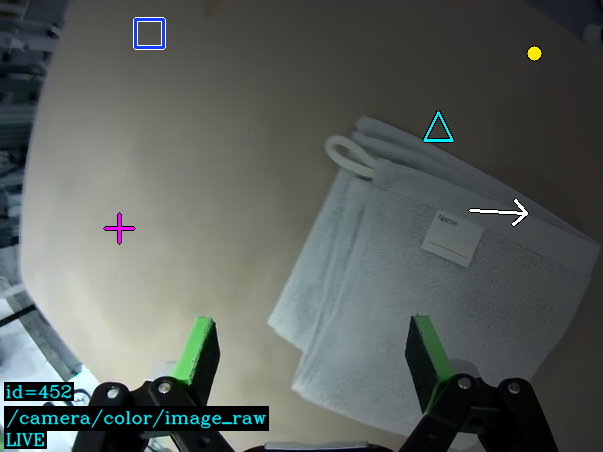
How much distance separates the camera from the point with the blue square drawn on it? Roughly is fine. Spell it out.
twenty-six centimetres
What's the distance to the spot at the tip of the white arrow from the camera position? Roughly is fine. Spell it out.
eighteen centimetres
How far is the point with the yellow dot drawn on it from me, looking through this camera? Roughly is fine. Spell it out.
sixteen centimetres
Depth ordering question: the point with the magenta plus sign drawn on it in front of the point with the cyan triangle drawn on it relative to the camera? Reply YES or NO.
NO
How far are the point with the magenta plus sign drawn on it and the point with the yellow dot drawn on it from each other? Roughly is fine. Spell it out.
thirty-eight centimetres
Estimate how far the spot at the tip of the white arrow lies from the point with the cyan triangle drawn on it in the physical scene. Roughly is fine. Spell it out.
eight centimetres
